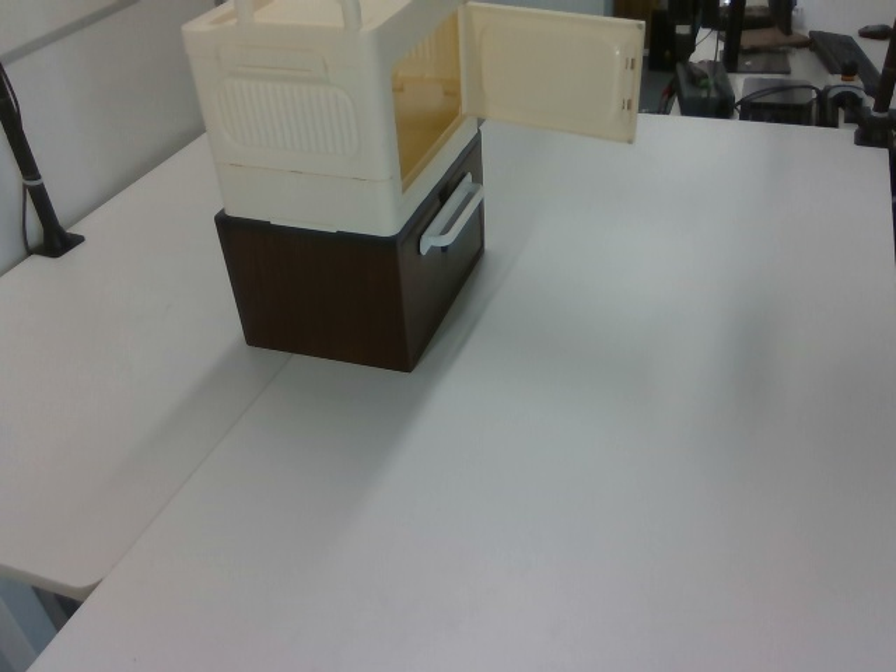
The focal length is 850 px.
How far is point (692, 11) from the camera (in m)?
1.015
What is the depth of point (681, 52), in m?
1.053
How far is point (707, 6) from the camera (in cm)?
109.5
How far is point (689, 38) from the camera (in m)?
1.035
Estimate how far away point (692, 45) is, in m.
1.040
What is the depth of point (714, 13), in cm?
109.6
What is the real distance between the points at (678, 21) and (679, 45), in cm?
3.9
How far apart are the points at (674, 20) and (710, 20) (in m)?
0.124
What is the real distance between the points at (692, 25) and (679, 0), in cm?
4.4
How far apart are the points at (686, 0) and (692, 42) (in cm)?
6.1
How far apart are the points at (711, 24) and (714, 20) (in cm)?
0.6
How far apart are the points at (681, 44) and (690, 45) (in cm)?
1.2
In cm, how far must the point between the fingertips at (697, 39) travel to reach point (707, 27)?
4.4
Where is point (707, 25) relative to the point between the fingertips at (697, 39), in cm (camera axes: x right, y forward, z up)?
2.1, 2.7, 2.8
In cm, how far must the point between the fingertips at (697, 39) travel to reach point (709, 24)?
4.4
